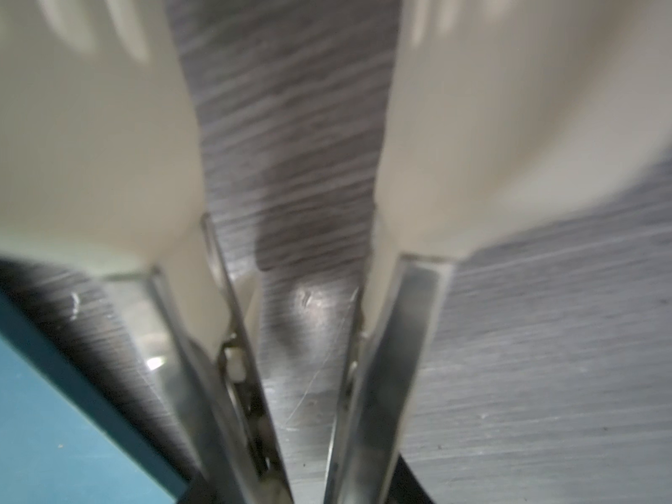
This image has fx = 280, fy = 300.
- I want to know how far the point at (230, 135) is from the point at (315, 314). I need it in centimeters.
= 5.2
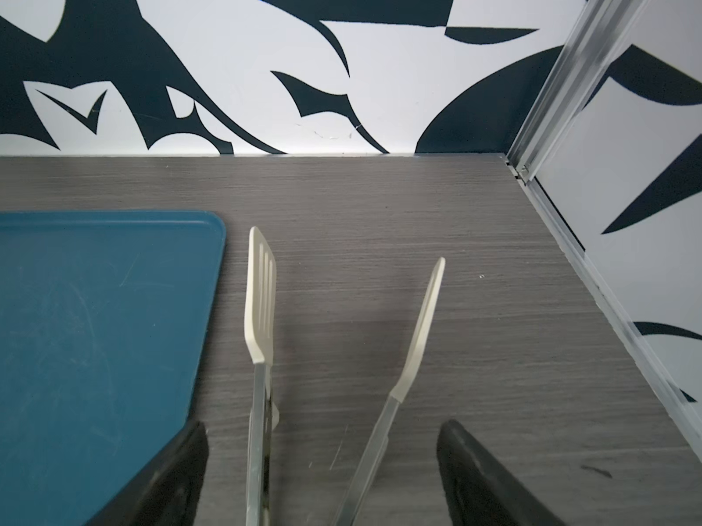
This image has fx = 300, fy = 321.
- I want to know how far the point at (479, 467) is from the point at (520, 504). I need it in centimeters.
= 1.1
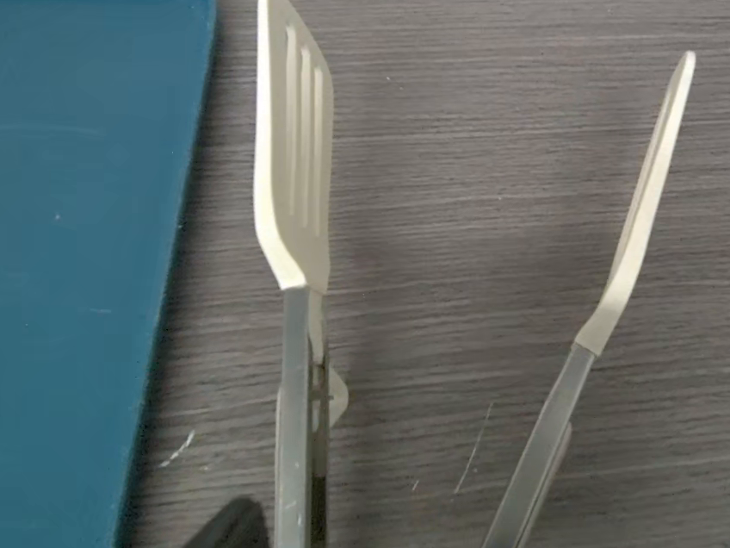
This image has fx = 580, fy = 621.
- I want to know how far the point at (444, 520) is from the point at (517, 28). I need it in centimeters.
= 20.2
